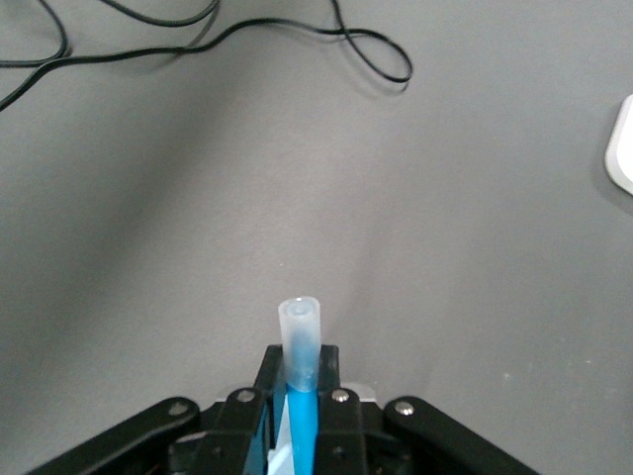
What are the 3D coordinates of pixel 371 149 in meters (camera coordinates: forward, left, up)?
(0.333, -0.045, 0.077)

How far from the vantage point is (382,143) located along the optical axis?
0.336m

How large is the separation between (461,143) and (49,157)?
1.110 feet

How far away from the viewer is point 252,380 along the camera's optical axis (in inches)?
10.93

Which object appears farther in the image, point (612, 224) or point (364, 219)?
point (612, 224)

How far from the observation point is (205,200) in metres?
0.294

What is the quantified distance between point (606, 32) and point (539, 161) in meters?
0.193

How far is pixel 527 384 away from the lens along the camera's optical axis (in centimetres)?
32.4

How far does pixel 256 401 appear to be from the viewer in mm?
117

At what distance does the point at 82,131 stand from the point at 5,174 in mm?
59

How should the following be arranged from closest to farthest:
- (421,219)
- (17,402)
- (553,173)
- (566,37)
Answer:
(17,402) < (421,219) < (553,173) < (566,37)

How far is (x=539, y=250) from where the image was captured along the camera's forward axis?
350mm

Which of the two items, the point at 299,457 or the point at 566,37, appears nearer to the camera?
the point at 299,457

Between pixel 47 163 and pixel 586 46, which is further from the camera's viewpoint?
pixel 586 46

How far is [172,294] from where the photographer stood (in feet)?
0.909

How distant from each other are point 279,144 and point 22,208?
19.1 cm

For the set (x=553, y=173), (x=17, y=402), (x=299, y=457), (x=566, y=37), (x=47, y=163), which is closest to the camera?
(x=299, y=457)

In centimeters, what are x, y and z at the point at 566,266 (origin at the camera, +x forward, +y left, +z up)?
(35.3, -23.0, -2.6)

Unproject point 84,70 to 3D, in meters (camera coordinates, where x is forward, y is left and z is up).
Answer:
(0.293, 0.181, 0.130)

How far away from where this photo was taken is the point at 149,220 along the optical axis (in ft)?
0.929

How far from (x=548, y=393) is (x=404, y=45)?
33.9cm

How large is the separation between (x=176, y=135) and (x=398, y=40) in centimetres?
22.4

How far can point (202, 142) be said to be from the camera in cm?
30.2
